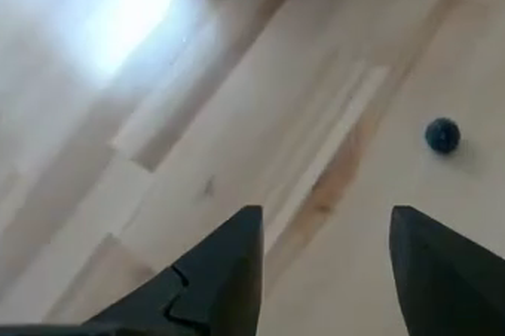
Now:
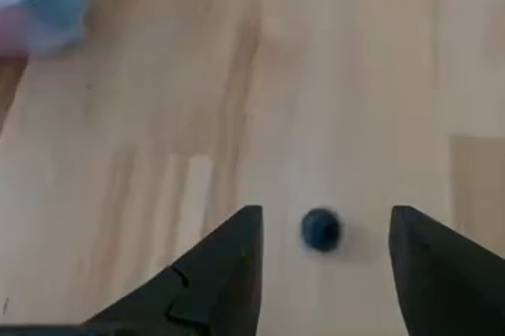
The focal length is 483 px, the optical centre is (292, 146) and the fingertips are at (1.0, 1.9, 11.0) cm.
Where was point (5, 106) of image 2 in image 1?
[275, 9]
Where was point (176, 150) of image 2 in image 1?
[366, 59]
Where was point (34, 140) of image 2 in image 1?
[283, 34]
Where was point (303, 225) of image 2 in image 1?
[428, 128]
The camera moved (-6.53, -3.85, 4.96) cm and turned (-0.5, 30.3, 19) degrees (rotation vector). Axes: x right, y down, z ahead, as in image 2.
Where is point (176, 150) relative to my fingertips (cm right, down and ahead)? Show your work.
Match in image 1: (366, 59)
Lens distortion: small
Without the rotation = (366, 59) rotated by (0.5, -30.3, -19) degrees = (68, 72)
Parallax in x = 68 - 176 = -108 px
Pixels from centre = 68 - 292 = -224 px
Depth = (focal length * move right - pixels from centre * move ahead) / parallax = (483 * (-6.53) - (-224) * 4.96) / (-108) = (-3153.99 - (-1111.04)) / (-108) = -2042.95 / (-108) = 18.9 cm
Right of the camera = (x - centre x) * depth / focal length = (176 - 292) * 18.9 / 483 = -4.5 cm
Down from the camera = (y - centre y) * depth / focal length = (150 - 146) * 18.9 / 483 = 0.2 cm
From the fingertips = (right, down, depth) - fingertips = (-4.5, 0.2, 18.9) - (1.0, 1.9, 11.0) = (-5.5, -1.7, 7.9) cm
Between the fingers? no
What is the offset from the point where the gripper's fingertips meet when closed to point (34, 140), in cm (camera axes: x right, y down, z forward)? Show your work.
Match in image 1: (283, 34)
Lens distortion: small
Without the rotation = (283, 34) rotated by (0.5, -30.3, -19) degrees = (-46, 67)
Parallax in x = -46 - 34 = -80 px
Pixels from centre = -46 - 292 = -338 px
Depth = (focal length * move right - pixels from centre * move ahead) / parallax = (483 * (-6.53) - (-338) * 4.96) / (-80) = (-3153.99 - (-1676.48)) / (-80) = -1477.51 / (-80) = 18.5 cm
Right of the camera = (x - centre x) * depth / focal length = (34 - 292) * 18.5 / 483 = -9.9 cm
Down from the camera = (y - centre y) * depth / focal length = (140 - 146) * 18.5 / 483 = -0.2 cm
From the fingertips = (right, down, depth) - fingertips = (-9.9, -0.2, 18.5) - (1.0, 1.9, 11.0) = (-10.9, -2.1, 7.5) cm
Between the fingers? no
